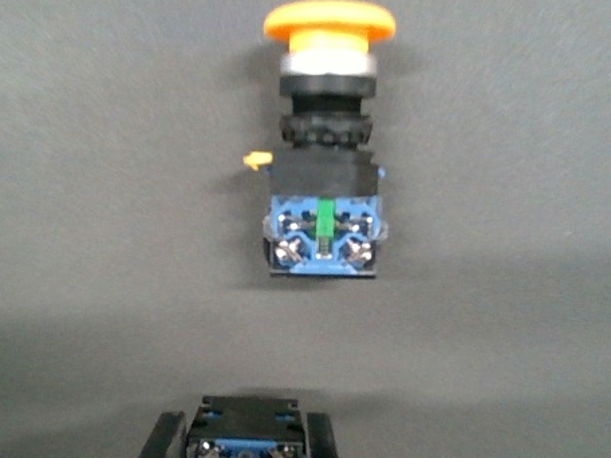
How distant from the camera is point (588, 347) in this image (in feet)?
0.634

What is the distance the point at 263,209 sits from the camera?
18.1 centimetres

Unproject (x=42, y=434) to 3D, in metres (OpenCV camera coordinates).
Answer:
(-0.099, 0.077, 0.183)

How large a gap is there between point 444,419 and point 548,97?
0.119 m

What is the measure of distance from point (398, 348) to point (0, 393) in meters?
0.148

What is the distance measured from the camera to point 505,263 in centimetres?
18.8

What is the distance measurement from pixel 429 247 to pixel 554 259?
45 millimetres

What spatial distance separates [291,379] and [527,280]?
0.300 feet

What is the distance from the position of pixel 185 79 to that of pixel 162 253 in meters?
0.060

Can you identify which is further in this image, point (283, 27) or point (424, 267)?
point (424, 267)

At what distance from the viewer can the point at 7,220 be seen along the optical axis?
175mm

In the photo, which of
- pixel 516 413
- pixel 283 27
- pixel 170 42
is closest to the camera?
pixel 283 27

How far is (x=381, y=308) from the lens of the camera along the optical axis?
0.613ft

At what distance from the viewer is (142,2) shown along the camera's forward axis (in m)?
0.171

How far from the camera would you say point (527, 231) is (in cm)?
18.7

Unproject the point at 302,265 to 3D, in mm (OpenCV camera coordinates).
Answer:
(-1, 11, 156)

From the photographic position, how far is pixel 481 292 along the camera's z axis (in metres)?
0.189

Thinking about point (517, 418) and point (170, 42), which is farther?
point (517, 418)

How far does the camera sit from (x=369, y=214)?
0.156 meters

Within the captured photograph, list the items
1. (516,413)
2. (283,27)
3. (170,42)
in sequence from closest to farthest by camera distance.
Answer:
(283,27), (170,42), (516,413)

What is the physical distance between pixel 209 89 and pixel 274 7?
0.110 feet

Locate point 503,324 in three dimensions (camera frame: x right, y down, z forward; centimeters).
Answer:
(7.1, 3.5, 19.0)
